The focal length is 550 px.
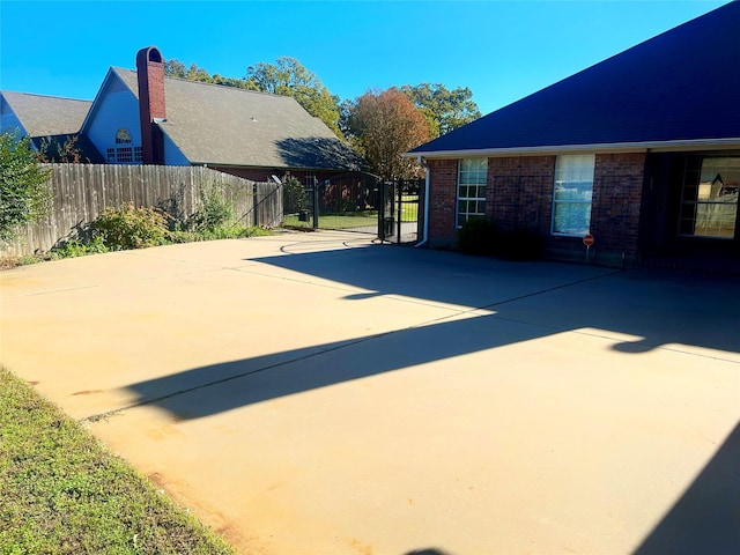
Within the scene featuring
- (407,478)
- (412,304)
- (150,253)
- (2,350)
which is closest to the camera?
(407,478)

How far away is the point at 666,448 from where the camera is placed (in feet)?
12.1

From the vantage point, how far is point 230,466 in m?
3.45

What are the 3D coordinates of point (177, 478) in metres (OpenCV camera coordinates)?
(-1.16, 1.21, 3.31)

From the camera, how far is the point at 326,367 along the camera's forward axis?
526cm

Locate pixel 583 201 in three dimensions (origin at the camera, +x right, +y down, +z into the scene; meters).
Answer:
(4.76, -1.69, 12.20)

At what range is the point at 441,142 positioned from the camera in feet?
48.6

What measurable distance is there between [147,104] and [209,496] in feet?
82.8

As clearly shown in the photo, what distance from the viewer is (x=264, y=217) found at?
20.4 meters

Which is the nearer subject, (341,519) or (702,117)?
(341,519)

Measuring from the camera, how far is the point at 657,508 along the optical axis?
3006mm

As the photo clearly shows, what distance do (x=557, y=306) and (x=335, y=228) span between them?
46.5ft

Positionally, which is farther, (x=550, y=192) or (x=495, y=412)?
(x=550, y=192)

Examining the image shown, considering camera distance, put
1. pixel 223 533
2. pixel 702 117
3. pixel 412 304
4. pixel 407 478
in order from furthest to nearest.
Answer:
pixel 702 117
pixel 412 304
pixel 407 478
pixel 223 533

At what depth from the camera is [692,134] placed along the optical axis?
10305 millimetres

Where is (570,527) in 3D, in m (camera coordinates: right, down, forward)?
(1.04, 1.30, 2.84)

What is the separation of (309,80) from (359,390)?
64337 millimetres

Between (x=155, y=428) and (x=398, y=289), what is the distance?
18.5ft

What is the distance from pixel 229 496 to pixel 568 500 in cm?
192

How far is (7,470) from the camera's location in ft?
10.4

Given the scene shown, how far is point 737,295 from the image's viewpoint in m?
8.76

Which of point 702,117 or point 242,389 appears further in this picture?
point 702,117

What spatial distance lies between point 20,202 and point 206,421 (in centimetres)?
1013
